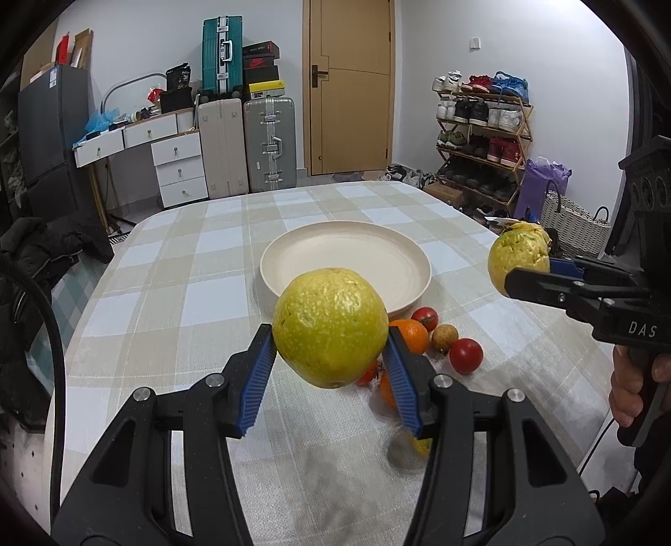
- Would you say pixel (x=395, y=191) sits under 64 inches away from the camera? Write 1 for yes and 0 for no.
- 1
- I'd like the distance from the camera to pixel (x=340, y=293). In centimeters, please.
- Approximately 10.6 centimeters.
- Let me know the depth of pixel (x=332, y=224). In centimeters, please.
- Maybe 41.8 centimeters.
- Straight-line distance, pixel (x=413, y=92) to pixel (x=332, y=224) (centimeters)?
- I'd say 265.3 centimeters.
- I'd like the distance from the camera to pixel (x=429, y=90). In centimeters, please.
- Depth: 198.6 centimeters.
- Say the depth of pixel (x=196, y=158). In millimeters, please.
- Close to 1461 millimeters.
